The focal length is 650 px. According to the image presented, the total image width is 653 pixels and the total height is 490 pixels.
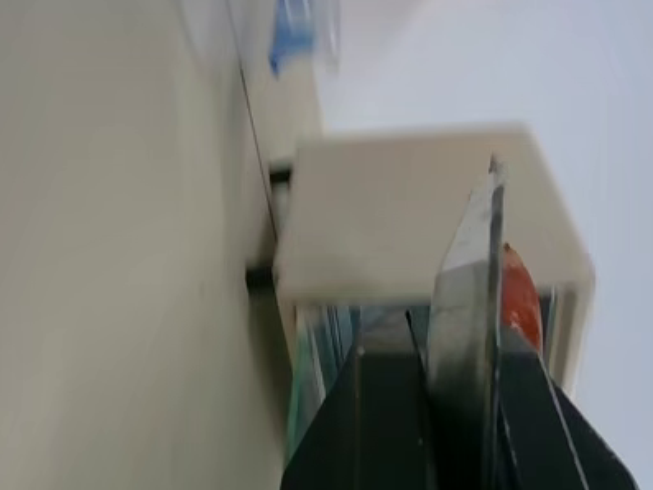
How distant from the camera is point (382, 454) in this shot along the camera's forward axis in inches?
2.34

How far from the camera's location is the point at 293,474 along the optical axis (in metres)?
0.063

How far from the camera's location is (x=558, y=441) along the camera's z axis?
61mm

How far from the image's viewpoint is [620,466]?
0.197 ft

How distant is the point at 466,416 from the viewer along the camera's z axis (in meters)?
0.063

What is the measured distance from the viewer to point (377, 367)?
0.069 metres
